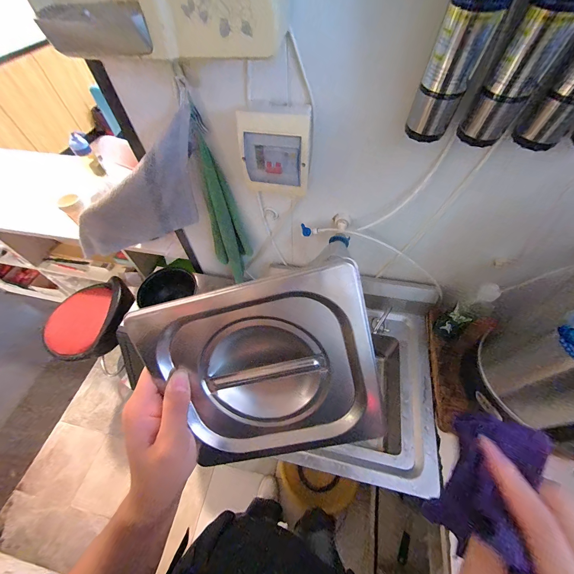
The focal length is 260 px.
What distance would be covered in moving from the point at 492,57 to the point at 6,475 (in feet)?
8.414

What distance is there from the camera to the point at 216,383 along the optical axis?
215mm

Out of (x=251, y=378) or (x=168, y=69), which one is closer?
(x=251, y=378)

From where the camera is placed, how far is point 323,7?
0.377m

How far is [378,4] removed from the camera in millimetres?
392

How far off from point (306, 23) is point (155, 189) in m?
0.402

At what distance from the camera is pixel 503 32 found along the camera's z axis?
29.6 centimetres

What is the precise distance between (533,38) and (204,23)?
1.234 feet

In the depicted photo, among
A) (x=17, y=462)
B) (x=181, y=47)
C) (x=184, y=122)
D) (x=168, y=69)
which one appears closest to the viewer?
(x=181, y=47)

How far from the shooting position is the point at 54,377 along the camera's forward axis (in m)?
1.642

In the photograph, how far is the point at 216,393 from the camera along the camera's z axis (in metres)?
0.219

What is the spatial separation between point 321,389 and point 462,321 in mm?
600

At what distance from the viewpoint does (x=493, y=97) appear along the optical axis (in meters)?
0.349

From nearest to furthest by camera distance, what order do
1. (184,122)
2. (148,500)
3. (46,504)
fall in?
(148,500) < (184,122) < (46,504)

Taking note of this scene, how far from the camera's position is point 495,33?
0.297 meters

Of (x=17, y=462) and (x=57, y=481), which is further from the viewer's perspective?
(x=17, y=462)

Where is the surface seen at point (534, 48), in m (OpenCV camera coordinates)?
(0.288, -0.278, 0.300)

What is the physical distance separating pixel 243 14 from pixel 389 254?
56.9 centimetres

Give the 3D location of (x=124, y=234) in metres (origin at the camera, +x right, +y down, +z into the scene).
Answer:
(-0.384, -0.124, 0.608)

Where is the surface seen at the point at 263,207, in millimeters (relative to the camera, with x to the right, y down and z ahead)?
(-60, -201, 652)

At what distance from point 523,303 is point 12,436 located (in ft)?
8.228

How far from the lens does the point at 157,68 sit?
1.427 ft

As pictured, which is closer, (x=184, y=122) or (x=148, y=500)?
(x=148, y=500)
